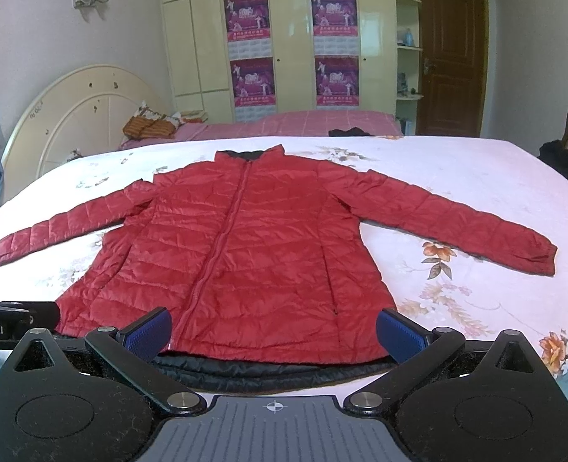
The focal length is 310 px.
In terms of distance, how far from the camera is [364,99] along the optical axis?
2.50 metres

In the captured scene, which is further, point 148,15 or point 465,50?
point 465,50

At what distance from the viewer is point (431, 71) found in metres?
2.61

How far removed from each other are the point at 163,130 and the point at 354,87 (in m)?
1.62

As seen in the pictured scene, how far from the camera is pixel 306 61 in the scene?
7.772 ft

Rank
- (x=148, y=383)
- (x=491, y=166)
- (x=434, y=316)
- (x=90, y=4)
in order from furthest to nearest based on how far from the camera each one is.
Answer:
(x=90, y=4) > (x=491, y=166) > (x=434, y=316) > (x=148, y=383)

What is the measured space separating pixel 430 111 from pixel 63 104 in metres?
3.20

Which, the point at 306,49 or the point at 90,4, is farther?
the point at 306,49

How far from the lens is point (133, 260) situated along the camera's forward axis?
44.6 cm

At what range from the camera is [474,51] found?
2409 millimetres

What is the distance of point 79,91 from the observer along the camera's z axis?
54.25 inches

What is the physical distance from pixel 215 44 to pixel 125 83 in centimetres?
93.7

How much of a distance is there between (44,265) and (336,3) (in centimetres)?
266.7

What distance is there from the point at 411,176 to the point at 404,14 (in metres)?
2.70

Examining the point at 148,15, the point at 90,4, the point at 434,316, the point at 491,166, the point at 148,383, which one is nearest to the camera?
the point at 148,383

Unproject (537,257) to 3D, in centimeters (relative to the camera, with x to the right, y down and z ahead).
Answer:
(40.7, 3.9, 37.5)

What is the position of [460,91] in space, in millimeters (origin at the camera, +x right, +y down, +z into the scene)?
(1878, -1481, 2677)

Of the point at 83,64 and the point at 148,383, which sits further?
the point at 83,64

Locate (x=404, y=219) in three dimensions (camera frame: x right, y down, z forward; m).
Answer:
(0.205, -0.019, 0.501)

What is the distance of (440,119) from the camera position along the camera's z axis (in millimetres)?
2875

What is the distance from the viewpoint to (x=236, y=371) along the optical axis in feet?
0.93

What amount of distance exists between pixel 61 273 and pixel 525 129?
326.9 cm

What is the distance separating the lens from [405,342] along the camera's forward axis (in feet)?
0.33
